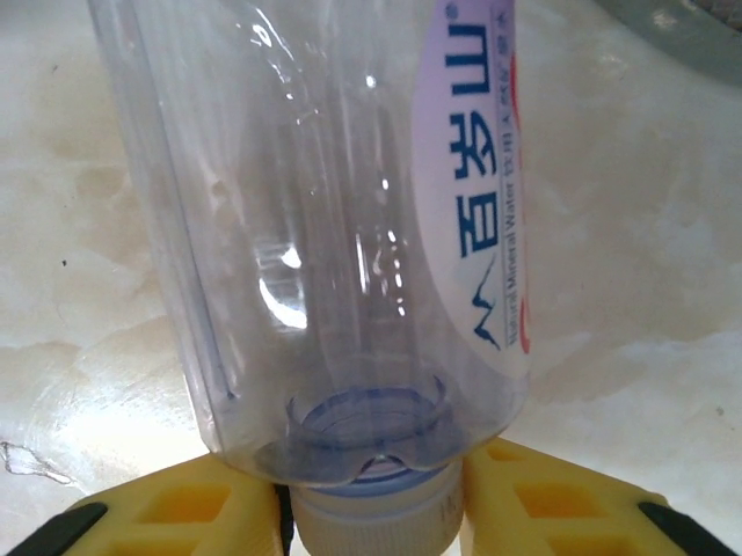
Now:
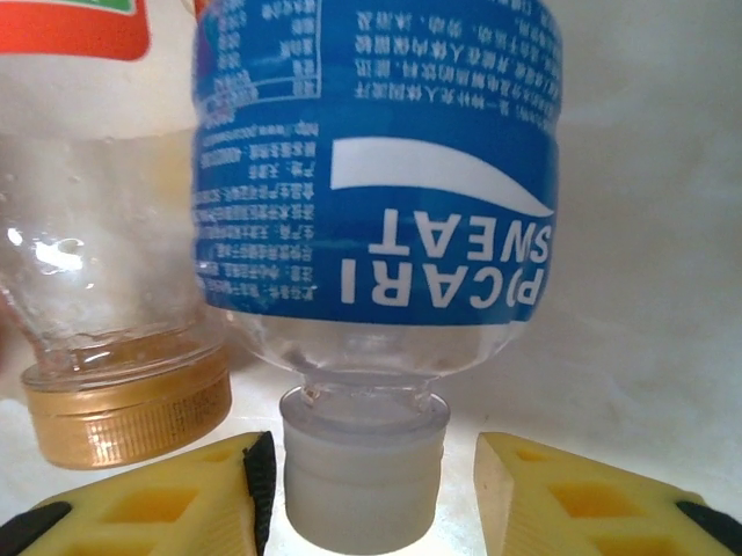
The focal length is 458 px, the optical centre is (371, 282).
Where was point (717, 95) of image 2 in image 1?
out of view
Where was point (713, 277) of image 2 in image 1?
out of view
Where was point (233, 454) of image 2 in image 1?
on the gripper
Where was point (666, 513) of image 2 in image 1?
on the gripper
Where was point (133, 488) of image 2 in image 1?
on the gripper
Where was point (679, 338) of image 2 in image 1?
out of view
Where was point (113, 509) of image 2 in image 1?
on the gripper
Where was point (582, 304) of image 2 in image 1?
out of view
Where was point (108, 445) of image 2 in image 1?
moved
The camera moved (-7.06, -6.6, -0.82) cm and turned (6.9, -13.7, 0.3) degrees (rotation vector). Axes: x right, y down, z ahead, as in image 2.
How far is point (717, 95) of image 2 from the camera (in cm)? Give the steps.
Same point in image 1: out of view, so can't triangulate
Depth: about 10.6 cm
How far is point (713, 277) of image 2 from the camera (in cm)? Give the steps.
Same point in image 1: out of view, so can't triangulate
Depth: about 10.8 cm
